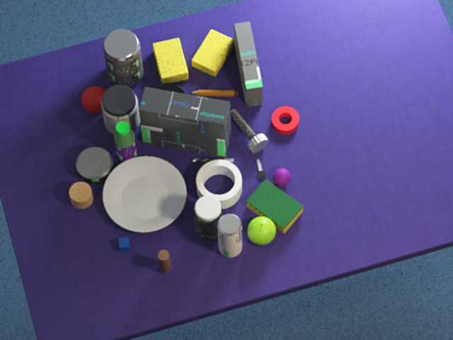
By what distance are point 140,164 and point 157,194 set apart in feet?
0.272

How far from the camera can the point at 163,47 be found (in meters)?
3.638

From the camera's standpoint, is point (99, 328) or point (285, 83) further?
point (285, 83)

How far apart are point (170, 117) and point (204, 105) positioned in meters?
0.082

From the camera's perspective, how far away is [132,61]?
11.590 feet

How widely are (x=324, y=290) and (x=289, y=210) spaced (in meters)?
0.944

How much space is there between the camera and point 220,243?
11.107 feet

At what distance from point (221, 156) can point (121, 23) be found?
1.325 m

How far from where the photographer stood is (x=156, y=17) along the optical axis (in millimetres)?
4764

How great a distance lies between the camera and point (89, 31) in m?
4.745

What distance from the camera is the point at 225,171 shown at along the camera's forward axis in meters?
3.511

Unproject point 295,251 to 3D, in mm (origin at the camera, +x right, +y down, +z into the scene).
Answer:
(158, 185, 3442)

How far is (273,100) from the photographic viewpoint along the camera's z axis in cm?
361.3

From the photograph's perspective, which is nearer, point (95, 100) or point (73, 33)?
point (95, 100)

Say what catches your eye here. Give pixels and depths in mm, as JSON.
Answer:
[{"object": "marker", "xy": [216, 93], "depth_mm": 3608}, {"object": "jar", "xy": [119, 108], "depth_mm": 3485}]

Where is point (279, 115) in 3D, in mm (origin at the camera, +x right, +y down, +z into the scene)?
(127, -130, 3575)

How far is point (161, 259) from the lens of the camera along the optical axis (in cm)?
335.5
